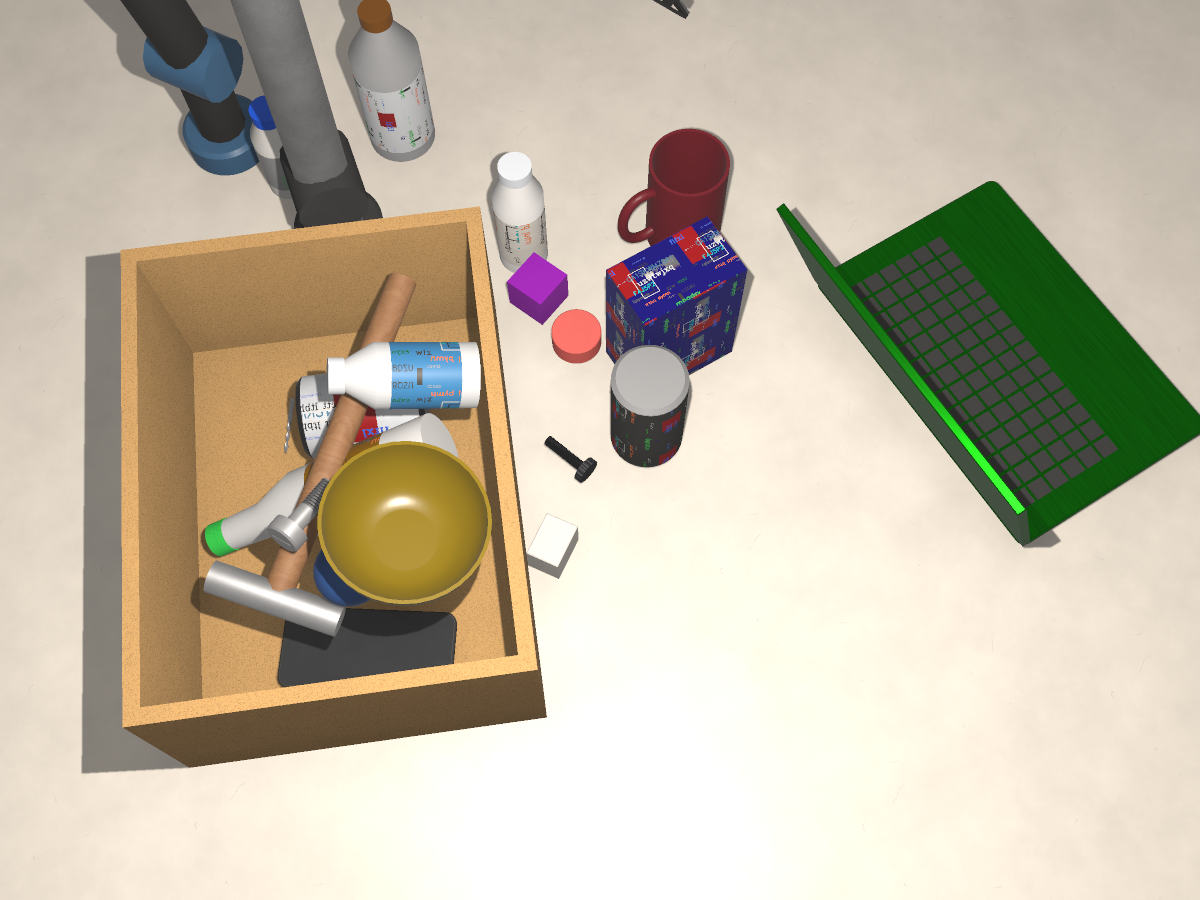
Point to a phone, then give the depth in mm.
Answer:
[367,646], 1154 mm

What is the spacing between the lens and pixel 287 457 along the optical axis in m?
1.23

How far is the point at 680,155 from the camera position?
1268 millimetres

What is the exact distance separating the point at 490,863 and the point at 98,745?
345mm

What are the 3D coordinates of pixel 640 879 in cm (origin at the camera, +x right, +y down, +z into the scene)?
(3.3, 34.6, 109.1)

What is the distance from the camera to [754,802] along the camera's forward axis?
43.85 inches

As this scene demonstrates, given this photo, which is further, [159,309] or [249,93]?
[249,93]

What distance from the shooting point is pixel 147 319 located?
1130mm

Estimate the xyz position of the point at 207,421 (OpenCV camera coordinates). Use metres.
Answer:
(-0.362, -0.026, 1.246)

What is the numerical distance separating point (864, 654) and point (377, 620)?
0.42 meters

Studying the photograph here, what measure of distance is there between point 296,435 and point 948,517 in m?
0.59

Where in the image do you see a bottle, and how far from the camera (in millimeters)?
(391, 84), 1248 millimeters

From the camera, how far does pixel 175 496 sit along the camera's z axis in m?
1.15

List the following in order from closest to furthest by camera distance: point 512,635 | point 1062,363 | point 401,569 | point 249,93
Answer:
1. point 401,569
2. point 512,635
3. point 1062,363
4. point 249,93

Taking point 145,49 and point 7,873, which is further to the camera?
point 145,49

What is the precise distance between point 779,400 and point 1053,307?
0.911 ft

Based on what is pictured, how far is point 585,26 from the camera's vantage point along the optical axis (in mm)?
1423

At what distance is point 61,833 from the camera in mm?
1106

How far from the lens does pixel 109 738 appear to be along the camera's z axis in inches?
44.73
